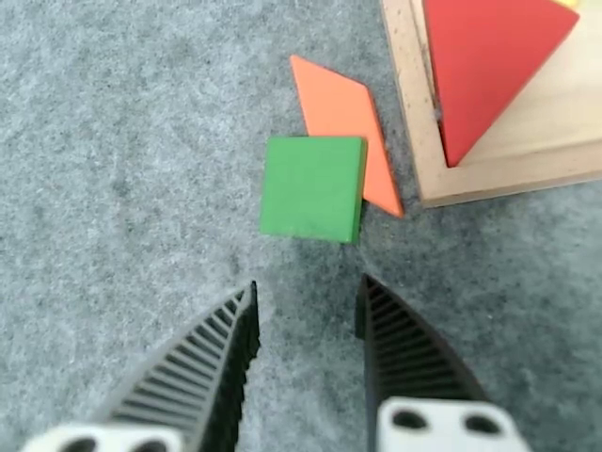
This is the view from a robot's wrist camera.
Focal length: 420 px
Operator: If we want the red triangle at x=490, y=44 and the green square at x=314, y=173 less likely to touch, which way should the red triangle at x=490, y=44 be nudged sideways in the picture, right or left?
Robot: right
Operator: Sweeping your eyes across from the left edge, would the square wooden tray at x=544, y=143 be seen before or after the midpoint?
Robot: after
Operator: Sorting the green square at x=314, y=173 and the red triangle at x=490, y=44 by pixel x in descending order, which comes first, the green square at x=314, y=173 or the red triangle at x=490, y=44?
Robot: the red triangle
